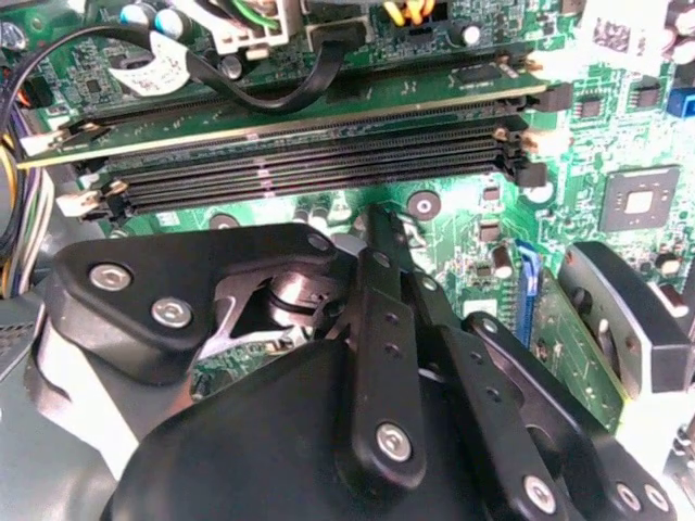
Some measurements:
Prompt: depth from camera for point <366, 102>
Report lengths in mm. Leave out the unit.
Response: 106

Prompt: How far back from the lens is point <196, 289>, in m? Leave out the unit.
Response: 0.079

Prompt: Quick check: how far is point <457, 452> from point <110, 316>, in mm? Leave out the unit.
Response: 63

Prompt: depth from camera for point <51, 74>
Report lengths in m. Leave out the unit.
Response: 0.137

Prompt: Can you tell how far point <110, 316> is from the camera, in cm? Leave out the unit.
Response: 6.7

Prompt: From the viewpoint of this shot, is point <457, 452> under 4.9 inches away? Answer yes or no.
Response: yes

